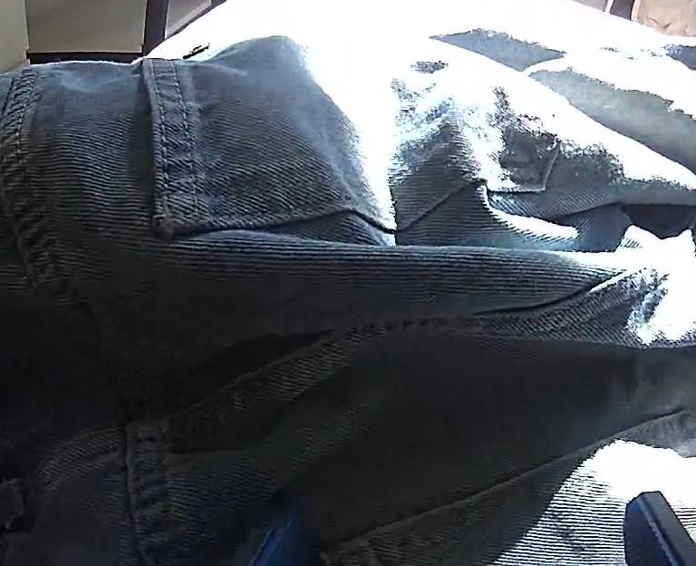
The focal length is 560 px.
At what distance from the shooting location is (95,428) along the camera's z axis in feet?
0.44

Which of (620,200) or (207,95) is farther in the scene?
(620,200)

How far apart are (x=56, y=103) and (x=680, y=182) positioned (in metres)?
0.23

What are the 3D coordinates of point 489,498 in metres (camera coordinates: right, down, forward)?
(0.037, 0.058, 0.137)

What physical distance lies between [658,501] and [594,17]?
0.51m

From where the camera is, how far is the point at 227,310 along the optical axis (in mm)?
132

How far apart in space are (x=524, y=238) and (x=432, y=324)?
0.138ft

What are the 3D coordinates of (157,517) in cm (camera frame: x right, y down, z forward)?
(-4.7, 5.2, 11.7)

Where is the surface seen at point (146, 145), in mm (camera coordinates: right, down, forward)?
(-52, -35, 132)

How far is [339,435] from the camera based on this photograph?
137 mm

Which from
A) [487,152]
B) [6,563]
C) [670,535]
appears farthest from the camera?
[487,152]

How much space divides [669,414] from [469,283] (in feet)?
0.29

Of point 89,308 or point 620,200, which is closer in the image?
point 89,308

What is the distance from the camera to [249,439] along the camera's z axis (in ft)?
0.44

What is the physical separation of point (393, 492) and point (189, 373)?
6.2 centimetres

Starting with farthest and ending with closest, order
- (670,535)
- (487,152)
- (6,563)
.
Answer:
1. (487,152)
2. (6,563)
3. (670,535)

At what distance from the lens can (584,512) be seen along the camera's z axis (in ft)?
0.44

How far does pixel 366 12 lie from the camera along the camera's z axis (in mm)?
414

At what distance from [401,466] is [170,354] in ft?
0.22

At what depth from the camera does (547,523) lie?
133 mm

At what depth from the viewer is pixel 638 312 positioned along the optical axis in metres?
0.15

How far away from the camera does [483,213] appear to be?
0.16 meters

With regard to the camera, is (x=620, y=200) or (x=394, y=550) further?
(x=620, y=200)
